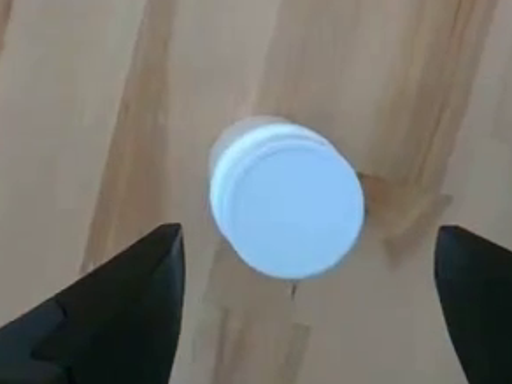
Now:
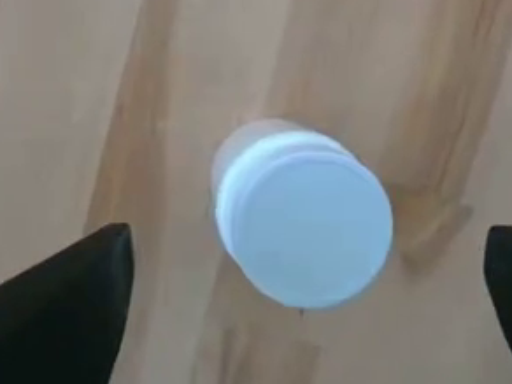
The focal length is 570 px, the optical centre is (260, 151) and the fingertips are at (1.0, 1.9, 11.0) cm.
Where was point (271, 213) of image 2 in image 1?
[259, 199]
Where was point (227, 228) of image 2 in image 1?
[220, 214]
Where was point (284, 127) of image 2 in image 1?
[272, 121]
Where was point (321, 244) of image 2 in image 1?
[300, 223]
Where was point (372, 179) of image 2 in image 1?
[346, 167]
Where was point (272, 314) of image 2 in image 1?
[266, 296]
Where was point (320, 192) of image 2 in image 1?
[298, 176]
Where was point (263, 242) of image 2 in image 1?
[253, 226]
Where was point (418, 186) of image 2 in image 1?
[400, 177]
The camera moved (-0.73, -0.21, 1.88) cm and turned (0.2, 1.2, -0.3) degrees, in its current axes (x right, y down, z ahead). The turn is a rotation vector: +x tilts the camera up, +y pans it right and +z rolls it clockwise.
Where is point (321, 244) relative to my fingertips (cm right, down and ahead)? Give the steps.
Same point in image 1: (300, 223)
Lens distortion: small
Without the rotation = (300, 223) rotated by (-0.2, -1.2, 0.3) degrees = (288, 225)
Shift in x = 288 - 321 = -33 px
Pixels from centre = 288 - 260 = 28 px
Depth = (focal length × move right - pixels from centre × move ahead) / shift = (570 × (-0.73) - 28 × 1.88) / (-33) = (-416.1 - 52.64) / (-33) = -468.74 / (-33) = 14.2 cm
Right of the camera = (x - centre x) × depth / focal length = (321 - 260) × 14.2 / 570 = 1.5 cm
Down from the camera = (y - centre y) × depth / focal length = (244 - 151) × 14.2 / 570 = 2.3 cm
From the fingertips = (right, down, depth) - fingertips = (1.5, 2.3, 14.2) - (1.0, 1.9, 11.0) = (0.5, 0.4, 3.2) cm
Would closing now pinch that exact spot? no
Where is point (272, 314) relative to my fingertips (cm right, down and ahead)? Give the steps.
Same point in image 1: (266, 296)
Lens distortion: small
Without the rotation = (266, 296) rotated by (-0.2, -1.2, 0.3) degrees = (253, 298)
Shift in x = 253 - 272 = -19 px
Pixels from centre = 253 - 260 = -7 px
Depth = (focal length × move right - pixels from centre × move ahead) / shift = (570 × (-0.73) - (-7) × 1.88) / (-19) = (-416.1 - (-13.16)) / (-19) = -402.94 / (-19) = 21.2 cm
Right of the camera = (x - centre x) × depth / focal length = (272 - 260) × 21.2 / 570 = 0.4 cm
Down from the camera = (y - centre y) × depth / focal length = (314 - 151) × 21.2 / 570 = 6.1 cm
From the fingertips = (right, down, depth) - fingertips = (0.4, 6.1, 21.2) - (1.0, 1.9, 11.0) = (-0.6, 4.2, 10.2) cm
Would closing now pinch that exact spot? no
